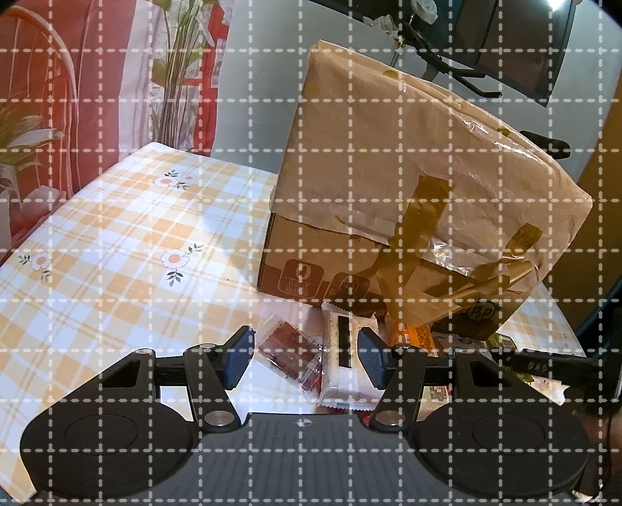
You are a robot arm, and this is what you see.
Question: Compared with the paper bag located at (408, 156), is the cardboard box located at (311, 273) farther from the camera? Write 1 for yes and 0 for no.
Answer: 1

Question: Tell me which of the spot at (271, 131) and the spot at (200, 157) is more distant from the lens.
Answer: The spot at (271, 131).

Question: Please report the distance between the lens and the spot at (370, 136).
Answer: 17.4 cm.

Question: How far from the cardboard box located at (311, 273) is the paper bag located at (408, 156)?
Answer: 12.9 cm.

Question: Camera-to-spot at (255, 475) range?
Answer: 4.3 cm.

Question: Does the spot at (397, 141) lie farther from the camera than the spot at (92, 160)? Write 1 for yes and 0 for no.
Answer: 0

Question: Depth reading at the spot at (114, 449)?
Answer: 4.1 cm.

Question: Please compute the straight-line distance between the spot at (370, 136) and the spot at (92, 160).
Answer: 46.0 cm.

